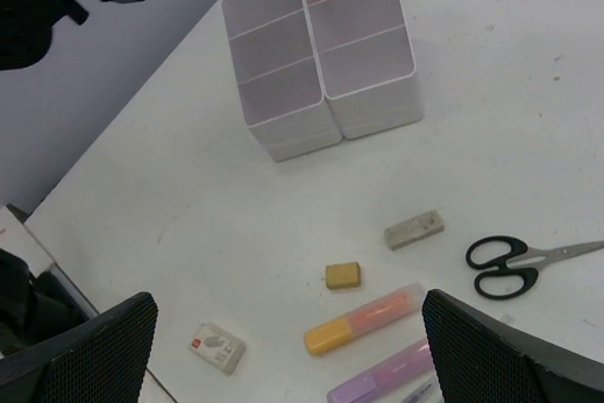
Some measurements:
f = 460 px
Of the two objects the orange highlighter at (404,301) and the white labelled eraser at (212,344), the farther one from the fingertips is the white labelled eraser.
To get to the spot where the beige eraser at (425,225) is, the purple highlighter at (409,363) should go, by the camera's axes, 0.03 metres to the right, 0.12 metres up and 0.05 metres forward.
